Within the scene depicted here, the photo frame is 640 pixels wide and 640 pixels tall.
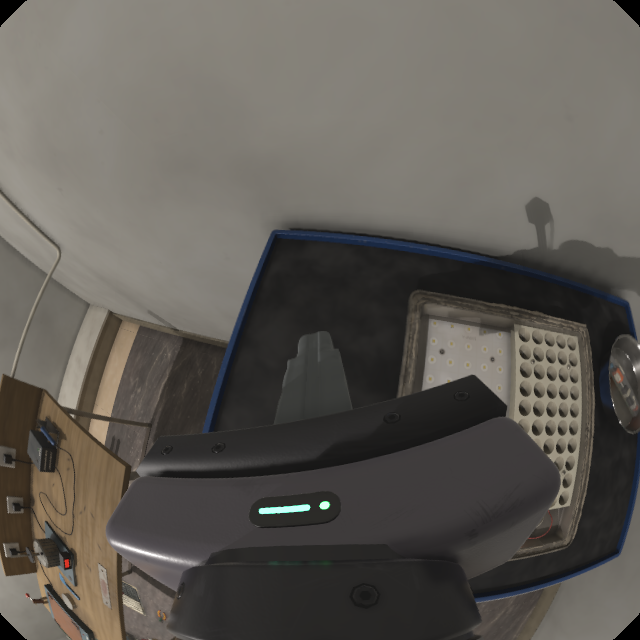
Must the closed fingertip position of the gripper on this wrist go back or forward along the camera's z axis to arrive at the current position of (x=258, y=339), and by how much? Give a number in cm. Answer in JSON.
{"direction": "forward", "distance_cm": 13.3}

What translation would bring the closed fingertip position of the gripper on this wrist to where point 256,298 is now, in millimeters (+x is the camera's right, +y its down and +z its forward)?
(-84, -49, 158)

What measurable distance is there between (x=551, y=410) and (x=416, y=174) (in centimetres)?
32.0

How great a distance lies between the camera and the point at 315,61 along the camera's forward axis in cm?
15.6

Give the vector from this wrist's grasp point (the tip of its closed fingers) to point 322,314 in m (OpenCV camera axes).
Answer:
(0.005, -0.027, 0.136)

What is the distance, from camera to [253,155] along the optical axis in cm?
27.6

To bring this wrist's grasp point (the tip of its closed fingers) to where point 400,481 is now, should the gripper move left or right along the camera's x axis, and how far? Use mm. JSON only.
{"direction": "right", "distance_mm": 18}

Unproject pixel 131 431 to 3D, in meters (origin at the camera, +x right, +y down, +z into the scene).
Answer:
(-1.179, 0.697, 1.235)

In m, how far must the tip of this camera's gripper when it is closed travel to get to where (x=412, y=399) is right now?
0.119

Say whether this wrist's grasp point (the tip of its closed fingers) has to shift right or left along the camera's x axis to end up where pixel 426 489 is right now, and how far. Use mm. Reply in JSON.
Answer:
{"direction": "right", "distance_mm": 22}

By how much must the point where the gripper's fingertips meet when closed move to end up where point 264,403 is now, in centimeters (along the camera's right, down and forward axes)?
(-6.2, 7.5, 10.0)

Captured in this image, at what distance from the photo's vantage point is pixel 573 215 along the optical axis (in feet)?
0.670

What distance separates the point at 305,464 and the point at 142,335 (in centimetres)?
188.9

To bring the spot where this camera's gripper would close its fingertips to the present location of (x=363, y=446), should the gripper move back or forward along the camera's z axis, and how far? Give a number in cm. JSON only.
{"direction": "back", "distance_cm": 12.8}

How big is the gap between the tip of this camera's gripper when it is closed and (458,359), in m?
0.171

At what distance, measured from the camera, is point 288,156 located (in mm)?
271

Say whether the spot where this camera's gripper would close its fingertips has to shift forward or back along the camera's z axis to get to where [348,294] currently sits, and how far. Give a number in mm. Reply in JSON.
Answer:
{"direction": "forward", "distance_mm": 142}

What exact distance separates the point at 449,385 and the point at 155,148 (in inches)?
16.99

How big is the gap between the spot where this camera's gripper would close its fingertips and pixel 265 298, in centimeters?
17.8

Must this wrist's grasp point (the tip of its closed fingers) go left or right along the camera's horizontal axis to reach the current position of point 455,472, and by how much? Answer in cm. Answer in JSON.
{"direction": "right", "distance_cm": 2.8}
